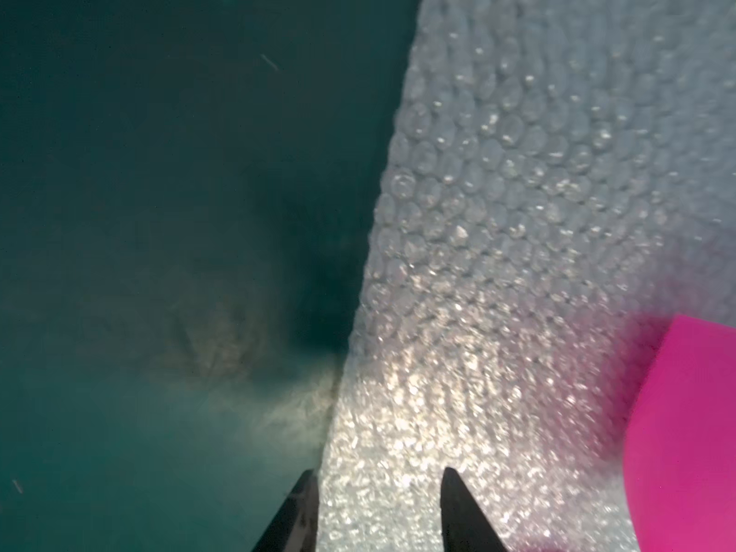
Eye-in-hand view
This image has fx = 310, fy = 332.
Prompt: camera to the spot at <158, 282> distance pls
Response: That's 10.7 centimetres.

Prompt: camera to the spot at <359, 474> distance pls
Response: That's 13.4 centimetres.

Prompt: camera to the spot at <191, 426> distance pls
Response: That's 12.1 centimetres.

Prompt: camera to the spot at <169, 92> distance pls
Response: That's 9.6 centimetres.

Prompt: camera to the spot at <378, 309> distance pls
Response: That's 11.9 centimetres.

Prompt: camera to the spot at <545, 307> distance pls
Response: That's 12.6 centimetres.

